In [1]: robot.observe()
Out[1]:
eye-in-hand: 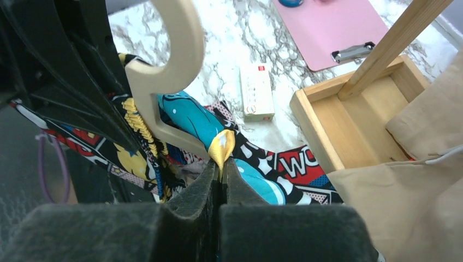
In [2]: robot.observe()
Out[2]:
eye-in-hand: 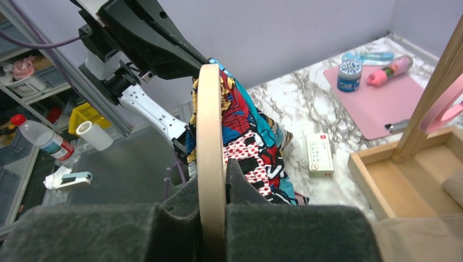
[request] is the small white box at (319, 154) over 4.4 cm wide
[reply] Yes
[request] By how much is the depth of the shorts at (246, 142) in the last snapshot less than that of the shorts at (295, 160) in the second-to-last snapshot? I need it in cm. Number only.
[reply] 15.4
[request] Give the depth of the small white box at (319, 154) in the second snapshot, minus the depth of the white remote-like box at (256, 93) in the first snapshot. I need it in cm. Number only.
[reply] 13.8
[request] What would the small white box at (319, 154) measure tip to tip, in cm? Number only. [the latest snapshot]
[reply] 11.5
